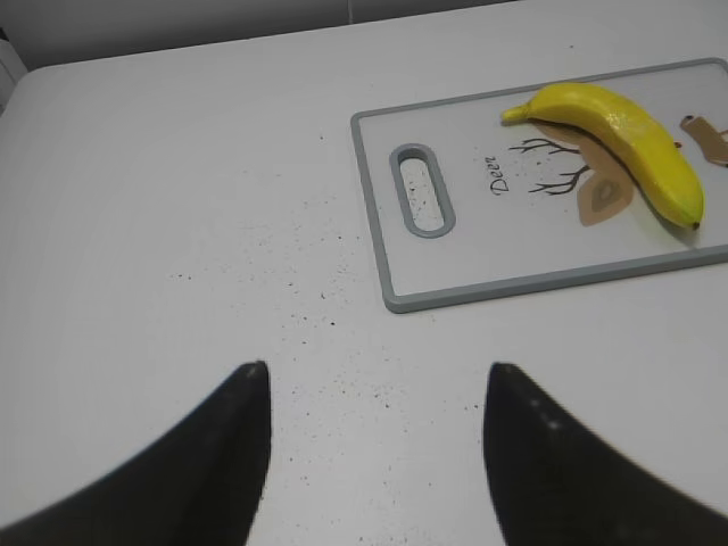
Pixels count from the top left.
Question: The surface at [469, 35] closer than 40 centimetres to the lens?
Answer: No.

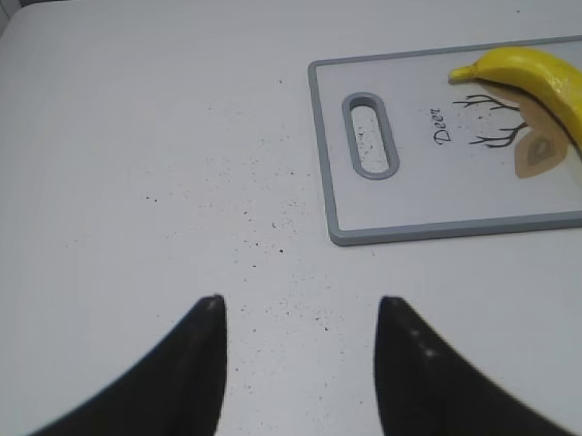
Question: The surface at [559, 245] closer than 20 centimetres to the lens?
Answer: No.

